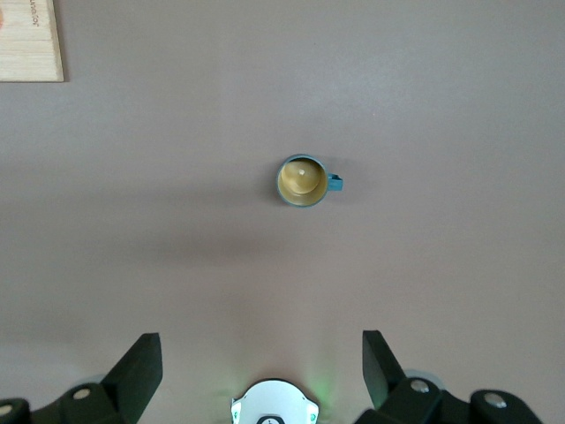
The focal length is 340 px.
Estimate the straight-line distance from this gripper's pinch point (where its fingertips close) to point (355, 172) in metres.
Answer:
0.490

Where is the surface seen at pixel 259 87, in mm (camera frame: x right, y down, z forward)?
(-43, -216, 587)

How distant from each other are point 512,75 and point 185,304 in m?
0.724

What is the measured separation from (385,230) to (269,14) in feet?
1.398

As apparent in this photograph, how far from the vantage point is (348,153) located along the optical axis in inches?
23.92

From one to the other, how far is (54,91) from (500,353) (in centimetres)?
98.9

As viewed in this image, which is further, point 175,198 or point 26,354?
point 26,354

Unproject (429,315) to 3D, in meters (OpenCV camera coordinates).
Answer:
(0.287, 0.203, 0.673)

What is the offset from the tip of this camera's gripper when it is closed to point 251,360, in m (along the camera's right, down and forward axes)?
(-0.059, 0.249, 0.548)

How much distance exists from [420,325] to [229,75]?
59.6 cm

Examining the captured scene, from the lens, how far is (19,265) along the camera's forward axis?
0.680m

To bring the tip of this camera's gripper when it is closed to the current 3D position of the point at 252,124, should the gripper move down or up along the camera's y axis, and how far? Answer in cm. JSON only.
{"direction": "up", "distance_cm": 21.7}

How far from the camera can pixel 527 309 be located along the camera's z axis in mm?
662

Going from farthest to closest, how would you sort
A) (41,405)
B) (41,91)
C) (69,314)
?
(41,405)
(69,314)
(41,91)

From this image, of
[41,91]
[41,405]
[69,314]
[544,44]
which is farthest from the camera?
[41,405]

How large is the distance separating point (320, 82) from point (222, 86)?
0.169m

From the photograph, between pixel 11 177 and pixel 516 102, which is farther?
pixel 11 177

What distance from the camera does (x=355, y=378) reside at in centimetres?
71.2

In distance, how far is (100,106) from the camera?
604mm

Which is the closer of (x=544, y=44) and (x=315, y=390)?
(x=544, y=44)

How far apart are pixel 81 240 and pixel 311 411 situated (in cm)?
58.5

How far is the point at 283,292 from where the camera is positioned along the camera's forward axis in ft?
2.210

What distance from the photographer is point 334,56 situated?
0.571m

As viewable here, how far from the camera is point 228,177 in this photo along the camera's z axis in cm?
62.5

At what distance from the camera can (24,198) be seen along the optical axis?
648 mm

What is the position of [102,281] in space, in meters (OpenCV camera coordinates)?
(-0.366, 0.137, 0.683)

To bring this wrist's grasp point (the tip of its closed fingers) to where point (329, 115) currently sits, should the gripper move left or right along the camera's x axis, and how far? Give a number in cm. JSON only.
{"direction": "right", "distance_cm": 8.9}
